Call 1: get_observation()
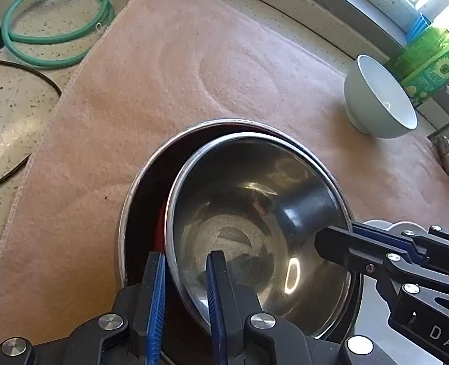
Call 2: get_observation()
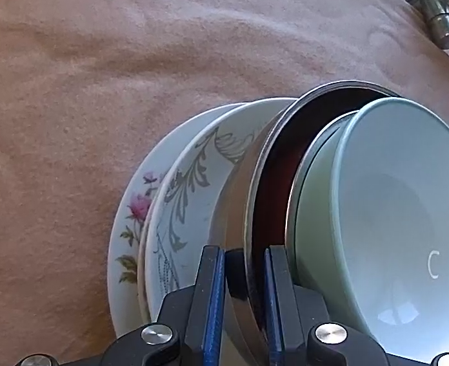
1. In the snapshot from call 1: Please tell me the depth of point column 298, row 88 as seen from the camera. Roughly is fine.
Maybe 326 mm.
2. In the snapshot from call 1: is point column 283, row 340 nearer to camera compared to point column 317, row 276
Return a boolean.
True
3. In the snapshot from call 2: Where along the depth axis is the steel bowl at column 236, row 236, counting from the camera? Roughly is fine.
About 123 mm.
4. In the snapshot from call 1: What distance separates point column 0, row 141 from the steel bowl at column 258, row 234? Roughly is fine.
approx 195 mm
